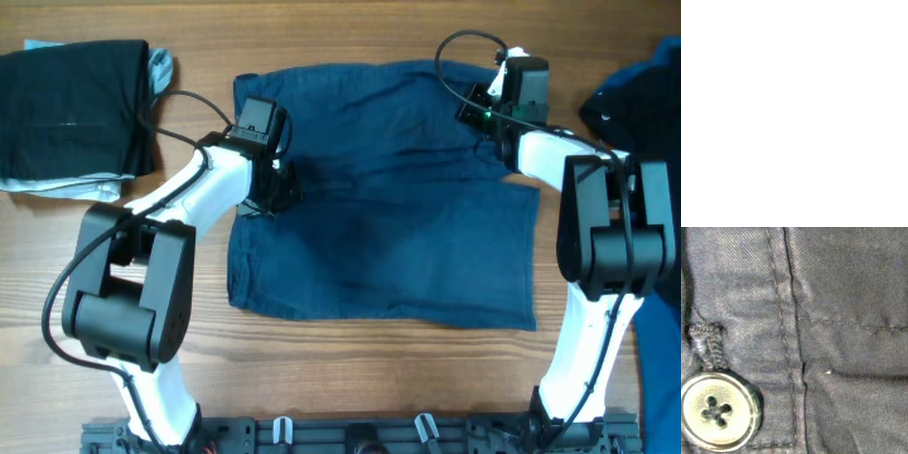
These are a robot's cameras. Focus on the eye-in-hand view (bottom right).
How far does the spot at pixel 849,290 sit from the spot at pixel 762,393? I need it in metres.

0.029 m

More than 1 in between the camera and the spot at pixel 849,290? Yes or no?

yes

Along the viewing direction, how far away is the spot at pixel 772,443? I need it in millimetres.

77 mm, roughly.

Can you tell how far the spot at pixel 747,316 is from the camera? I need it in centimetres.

About 7.1 cm.

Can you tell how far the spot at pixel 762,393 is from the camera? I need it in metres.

Its depth is about 0.075 m.

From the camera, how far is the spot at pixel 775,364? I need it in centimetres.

Estimated at 7.4 cm.

